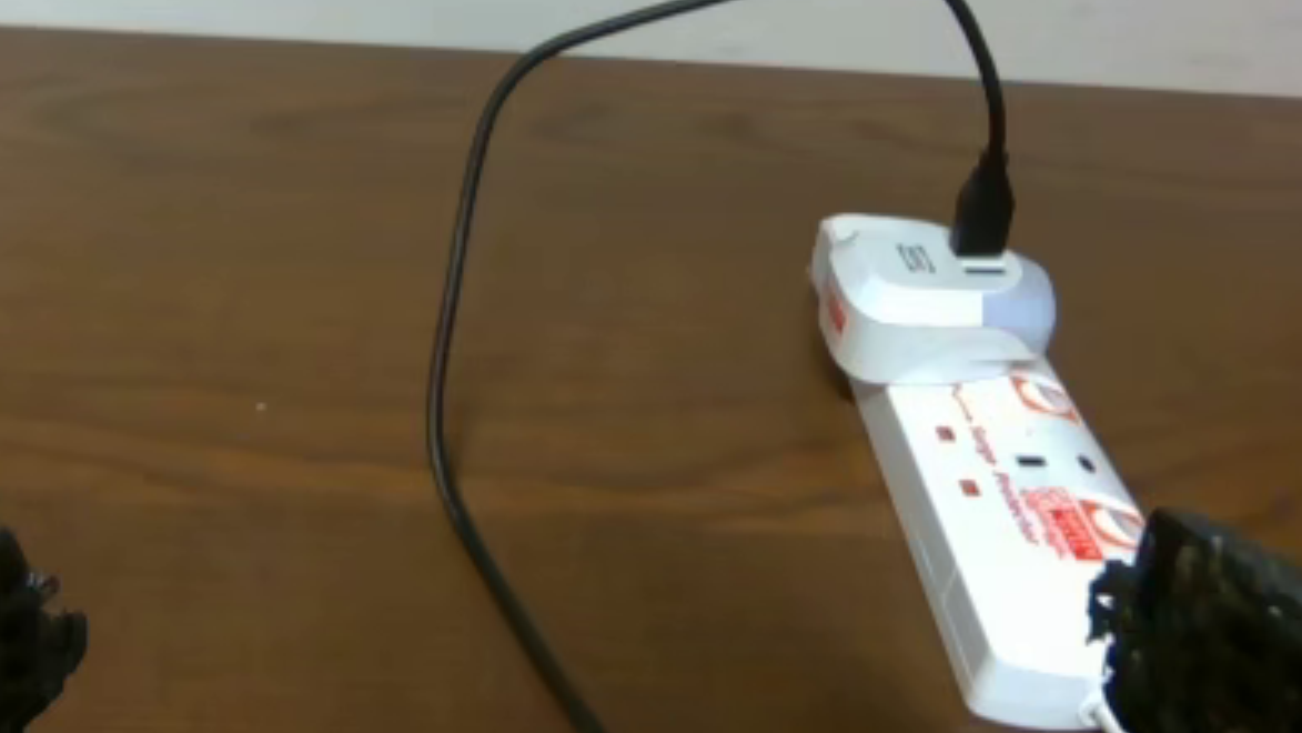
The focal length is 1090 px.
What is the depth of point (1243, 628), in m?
0.080
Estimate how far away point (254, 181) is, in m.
0.470
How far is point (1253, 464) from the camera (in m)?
0.352
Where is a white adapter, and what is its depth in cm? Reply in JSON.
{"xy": [1017, 511], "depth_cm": 29.5}
